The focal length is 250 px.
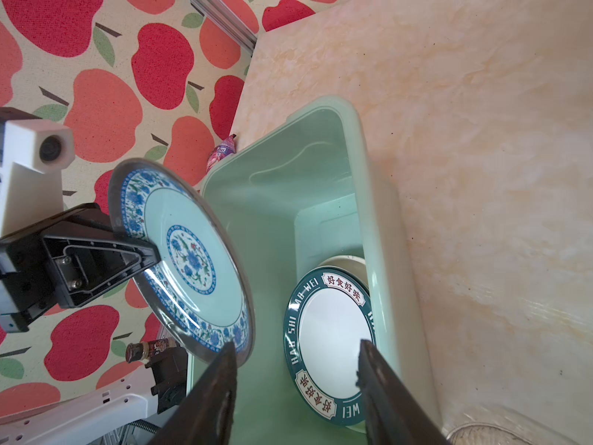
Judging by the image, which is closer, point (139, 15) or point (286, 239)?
point (286, 239)

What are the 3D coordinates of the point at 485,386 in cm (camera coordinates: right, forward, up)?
(20.5, 27.9, -16.6)

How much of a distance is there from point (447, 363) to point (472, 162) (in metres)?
0.234

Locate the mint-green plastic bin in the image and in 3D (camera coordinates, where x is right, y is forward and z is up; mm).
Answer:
[379, 216], at (66, 198, 5)

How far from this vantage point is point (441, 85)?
363 millimetres

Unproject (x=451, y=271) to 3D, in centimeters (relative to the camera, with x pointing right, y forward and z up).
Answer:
(19.4, 31.5, -5.6)

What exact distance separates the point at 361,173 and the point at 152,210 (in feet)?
0.538

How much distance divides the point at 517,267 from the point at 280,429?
1.140 feet

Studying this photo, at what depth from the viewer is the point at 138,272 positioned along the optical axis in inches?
7.78

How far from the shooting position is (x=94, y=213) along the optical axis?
0.204 meters

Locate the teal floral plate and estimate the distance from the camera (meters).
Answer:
[183, 254], 0.188 meters

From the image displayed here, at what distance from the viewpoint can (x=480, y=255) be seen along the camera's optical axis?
0.300 meters

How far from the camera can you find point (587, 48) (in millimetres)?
272

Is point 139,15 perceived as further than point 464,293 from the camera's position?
Yes

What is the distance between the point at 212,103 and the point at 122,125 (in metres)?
0.251

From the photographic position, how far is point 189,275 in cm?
19.5

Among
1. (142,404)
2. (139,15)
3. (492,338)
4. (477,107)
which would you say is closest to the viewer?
(492,338)

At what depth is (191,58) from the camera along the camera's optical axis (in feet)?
2.151

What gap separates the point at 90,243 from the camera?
0.602 feet
